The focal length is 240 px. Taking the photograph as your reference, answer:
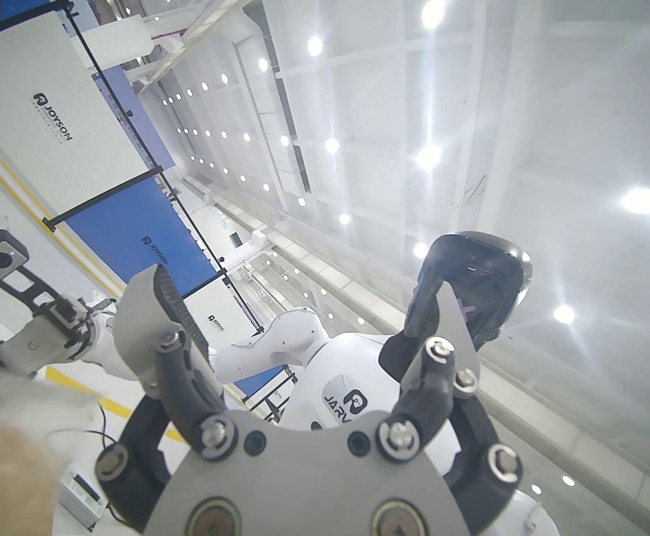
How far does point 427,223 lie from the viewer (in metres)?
3.968

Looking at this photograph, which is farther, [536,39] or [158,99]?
[158,99]

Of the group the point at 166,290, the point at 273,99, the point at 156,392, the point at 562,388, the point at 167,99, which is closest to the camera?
the point at 156,392

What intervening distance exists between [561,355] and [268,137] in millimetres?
6658

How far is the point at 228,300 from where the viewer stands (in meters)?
3.070

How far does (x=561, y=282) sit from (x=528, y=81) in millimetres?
2347

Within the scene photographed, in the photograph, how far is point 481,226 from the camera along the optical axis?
321.2 cm

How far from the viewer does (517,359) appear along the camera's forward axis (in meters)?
3.940

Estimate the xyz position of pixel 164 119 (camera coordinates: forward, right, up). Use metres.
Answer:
(7.431, -4.648, 4.878)

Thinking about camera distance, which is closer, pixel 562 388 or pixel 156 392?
pixel 156 392

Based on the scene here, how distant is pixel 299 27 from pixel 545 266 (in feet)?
15.758

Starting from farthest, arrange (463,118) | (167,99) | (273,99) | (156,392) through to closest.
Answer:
1. (167,99)
2. (273,99)
3. (463,118)
4. (156,392)

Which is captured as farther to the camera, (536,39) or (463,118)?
(463,118)

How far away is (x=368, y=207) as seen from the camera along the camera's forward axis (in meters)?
4.696

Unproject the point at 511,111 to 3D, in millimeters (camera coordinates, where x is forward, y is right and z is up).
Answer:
(2331, 2070, 1657)

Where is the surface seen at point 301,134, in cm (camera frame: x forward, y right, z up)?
(471.4, -17.4, 270.2)

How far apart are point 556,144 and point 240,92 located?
18.439ft

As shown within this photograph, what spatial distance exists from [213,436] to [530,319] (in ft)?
15.697

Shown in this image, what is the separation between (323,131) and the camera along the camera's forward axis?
4.327 metres

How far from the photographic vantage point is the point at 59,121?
165.5cm

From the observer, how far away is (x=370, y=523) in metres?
0.048

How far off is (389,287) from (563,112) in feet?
12.639

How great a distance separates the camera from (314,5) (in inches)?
122.26
